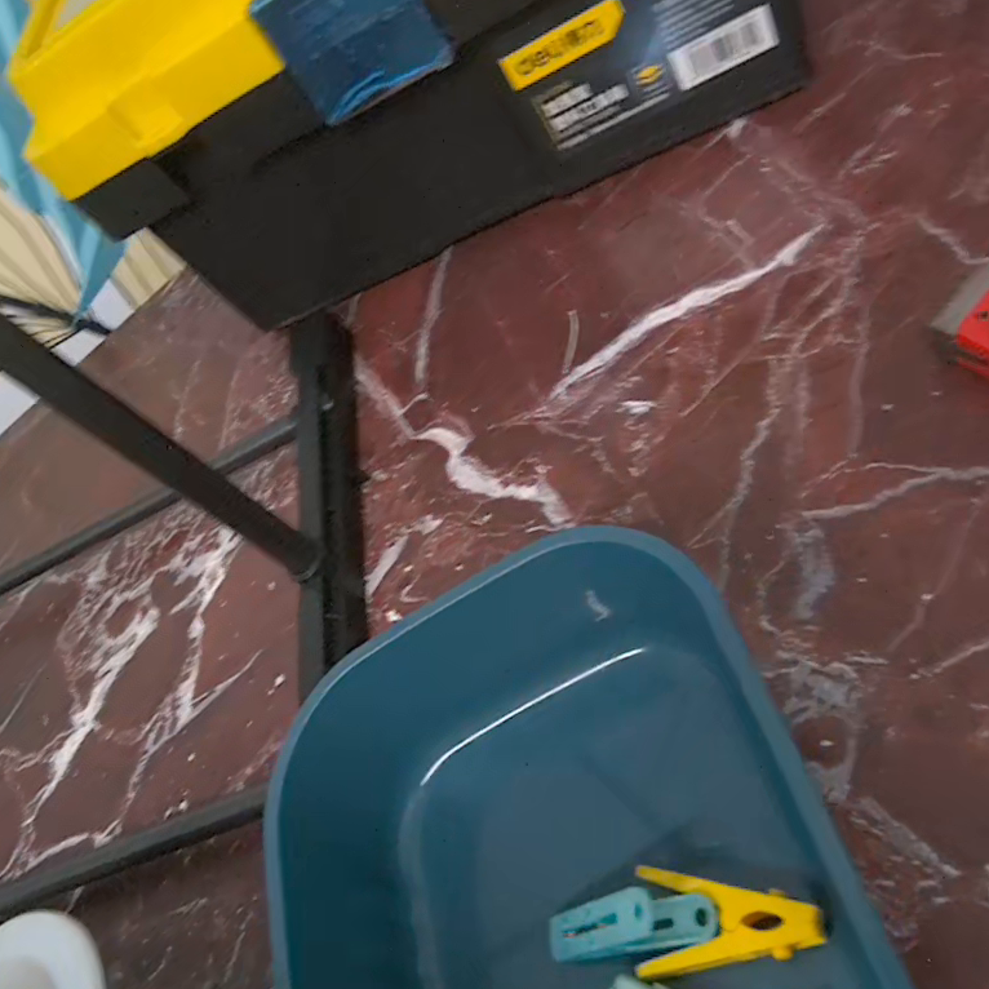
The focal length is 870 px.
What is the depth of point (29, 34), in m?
0.41
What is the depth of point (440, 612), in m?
0.29
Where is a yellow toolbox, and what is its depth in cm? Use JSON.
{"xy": [397, 7], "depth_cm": 35.1}
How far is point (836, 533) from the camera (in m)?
0.30
